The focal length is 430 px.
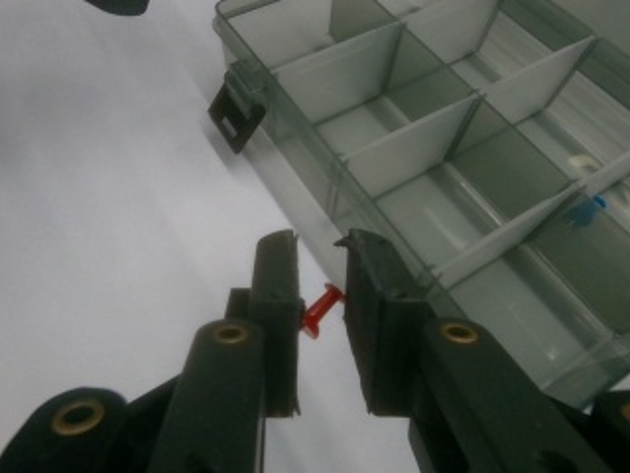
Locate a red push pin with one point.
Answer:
[317,308]

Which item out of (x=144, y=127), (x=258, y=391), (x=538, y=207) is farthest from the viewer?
(x=144, y=127)

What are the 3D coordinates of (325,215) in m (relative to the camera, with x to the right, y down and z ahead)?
(0.004, -0.009, 0.184)

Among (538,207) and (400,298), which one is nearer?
(400,298)

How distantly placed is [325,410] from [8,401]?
0.112 metres

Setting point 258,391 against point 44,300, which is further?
point 44,300

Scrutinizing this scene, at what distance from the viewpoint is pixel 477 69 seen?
0.229 m

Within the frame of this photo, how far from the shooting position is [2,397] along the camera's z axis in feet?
0.468

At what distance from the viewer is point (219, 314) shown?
16.2 centimetres

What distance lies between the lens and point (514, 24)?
21.1 cm

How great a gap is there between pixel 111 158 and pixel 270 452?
0.142 metres

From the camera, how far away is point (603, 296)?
16.2 cm

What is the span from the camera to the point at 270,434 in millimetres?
145

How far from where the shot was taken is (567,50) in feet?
0.581

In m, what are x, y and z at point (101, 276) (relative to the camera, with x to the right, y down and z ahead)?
(-0.085, 0.016, 0.165)

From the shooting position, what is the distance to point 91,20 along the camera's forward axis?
0.231 m

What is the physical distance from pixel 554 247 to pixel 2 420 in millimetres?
210

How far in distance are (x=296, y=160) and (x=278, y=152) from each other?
23 millimetres
